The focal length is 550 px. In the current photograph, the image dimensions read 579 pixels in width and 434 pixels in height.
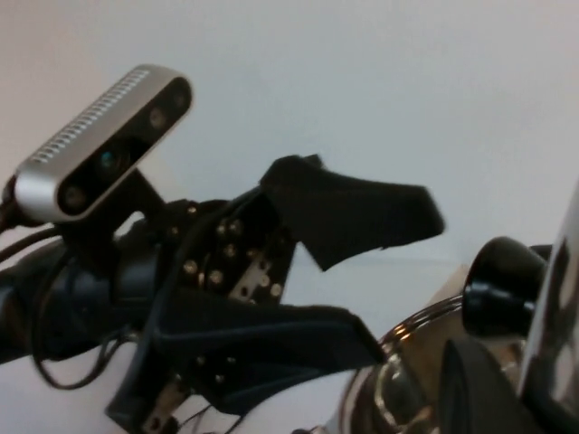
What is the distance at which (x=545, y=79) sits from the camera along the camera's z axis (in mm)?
630

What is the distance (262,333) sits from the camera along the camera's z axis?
177mm

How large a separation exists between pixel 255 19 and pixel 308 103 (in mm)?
139

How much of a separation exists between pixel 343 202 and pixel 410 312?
71.4cm

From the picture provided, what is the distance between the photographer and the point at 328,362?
18.1 centimetres

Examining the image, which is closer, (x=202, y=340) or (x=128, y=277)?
(x=202, y=340)

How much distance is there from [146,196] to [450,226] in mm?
715

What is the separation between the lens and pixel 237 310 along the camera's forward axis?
18.2cm

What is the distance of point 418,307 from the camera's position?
881 millimetres

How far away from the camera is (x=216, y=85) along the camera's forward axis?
33.99 inches

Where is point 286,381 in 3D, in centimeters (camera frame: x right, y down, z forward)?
(-0.1, 5.4, 19.5)

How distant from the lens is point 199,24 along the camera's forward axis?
32.06 inches

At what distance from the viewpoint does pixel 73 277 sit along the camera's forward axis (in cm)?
24.9

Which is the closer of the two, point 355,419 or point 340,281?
point 355,419

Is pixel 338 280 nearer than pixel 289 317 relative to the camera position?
No

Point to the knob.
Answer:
[502,281]

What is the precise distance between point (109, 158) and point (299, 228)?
83 millimetres

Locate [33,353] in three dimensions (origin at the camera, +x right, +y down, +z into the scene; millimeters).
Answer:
(-132, 64, 287)
